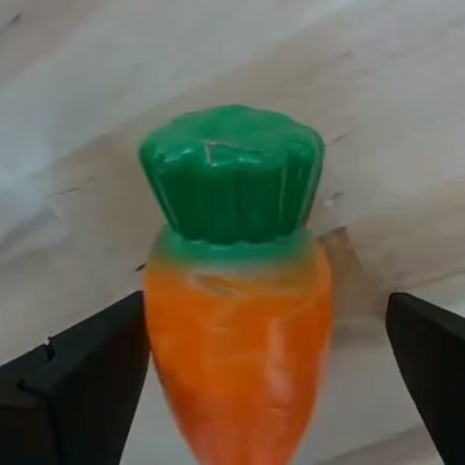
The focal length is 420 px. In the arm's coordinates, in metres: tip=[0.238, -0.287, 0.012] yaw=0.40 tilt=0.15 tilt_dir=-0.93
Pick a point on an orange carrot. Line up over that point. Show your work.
Orange carrot: pixel (237, 337)
Where the gripper would land: (272, 309)
Error right in the picture: about -0.009 m
Error up in the picture: about 0.006 m (measured in the arm's xy plane; from this camera angle, the point appears below the landing spot)
Picture right, in the arm's axes = (cos(yaw), sin(yaw)) = (cos(0.40), sin(0.40)) = (0.921, 0.389)
Picture up, in the arm's axes = (-sin(yaw), cos(yaw)) = (-0.389, 0.921)
Move = error right * picture right + error up * picture up = -0.009 * (0.921, 0.389) + 0.006 * (-0.389, 0.921) = (-0.011, 0.002) m
Target = tip + move = (0.238, -0.287) + (-0.011, 0.002) = (0.227, -0.285) m
Length of the move = sqrt((-0.011)^2 + 0.002^2) = 0.011 m
Lined up already (within 0.02 m)? 0.011 < 0.02, so yes
